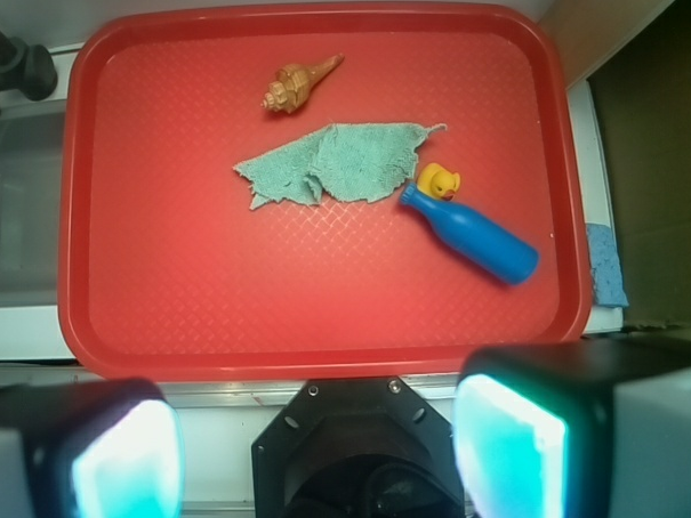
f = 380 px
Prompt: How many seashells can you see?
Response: Just one.

Prompt: If I'm looking through this camera, how far away is the spot near column 202, row 322 in inches? Just the number.
Response: 11.5

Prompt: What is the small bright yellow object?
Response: It is a little toy duck.

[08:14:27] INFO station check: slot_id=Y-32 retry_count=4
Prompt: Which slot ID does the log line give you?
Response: Y-32

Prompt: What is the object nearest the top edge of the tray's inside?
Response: It is a brownish-orange spiral seashell.

